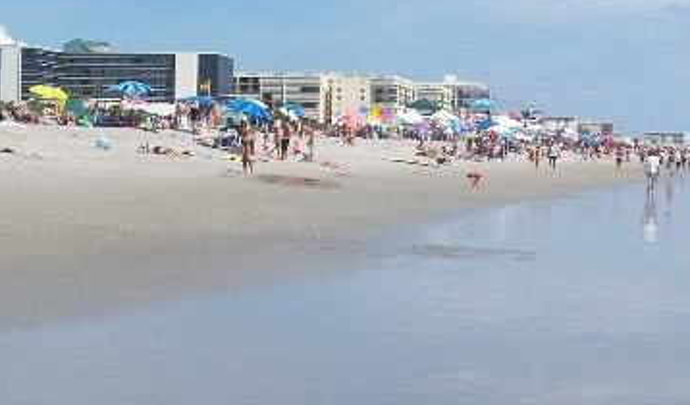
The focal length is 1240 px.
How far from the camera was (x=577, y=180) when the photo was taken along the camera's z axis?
169 feet

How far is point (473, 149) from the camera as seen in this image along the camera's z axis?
6679 cm

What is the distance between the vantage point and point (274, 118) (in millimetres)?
53080

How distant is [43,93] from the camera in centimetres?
5755

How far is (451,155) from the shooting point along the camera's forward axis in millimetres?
60961

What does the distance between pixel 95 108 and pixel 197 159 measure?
1121 inches

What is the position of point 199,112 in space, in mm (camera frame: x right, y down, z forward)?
(-6348, -3912, 55351)

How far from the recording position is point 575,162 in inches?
3091

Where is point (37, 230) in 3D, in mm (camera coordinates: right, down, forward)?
(-3686, 342, 15268)

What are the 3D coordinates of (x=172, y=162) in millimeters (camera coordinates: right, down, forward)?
(-4704, -1072, 34571)

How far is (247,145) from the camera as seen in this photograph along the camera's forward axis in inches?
1319

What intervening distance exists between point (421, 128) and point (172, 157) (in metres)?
44.7

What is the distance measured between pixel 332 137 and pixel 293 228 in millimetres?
50161

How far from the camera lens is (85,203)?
20.4 m
